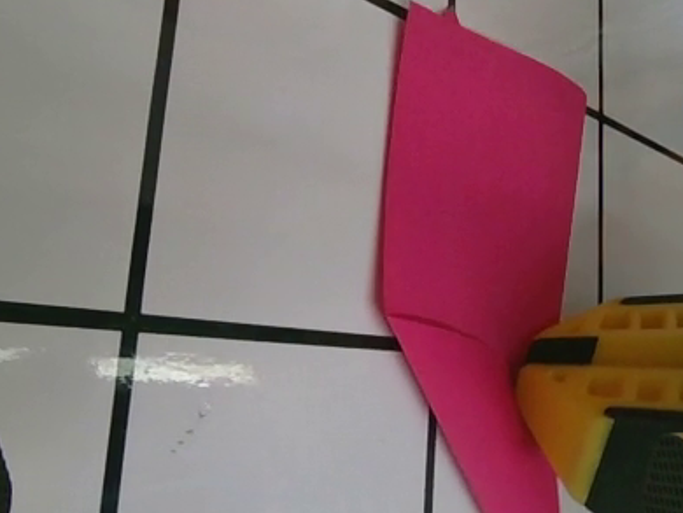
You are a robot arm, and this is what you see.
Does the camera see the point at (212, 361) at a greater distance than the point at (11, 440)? Yes
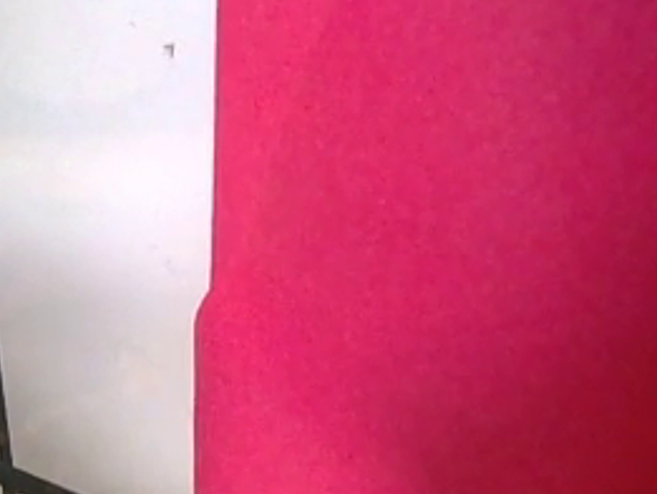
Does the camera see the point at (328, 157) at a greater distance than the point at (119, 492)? No
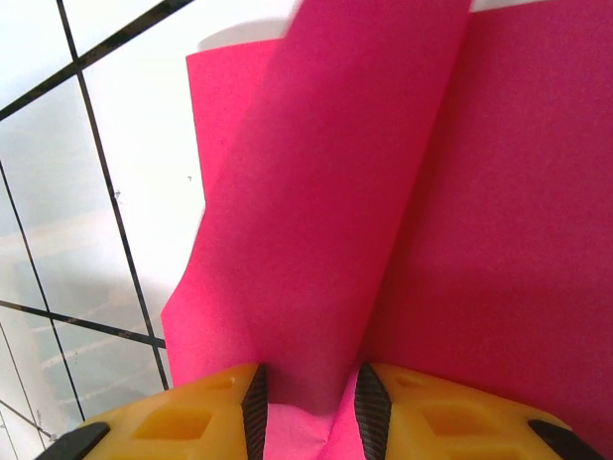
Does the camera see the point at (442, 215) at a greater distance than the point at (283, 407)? No
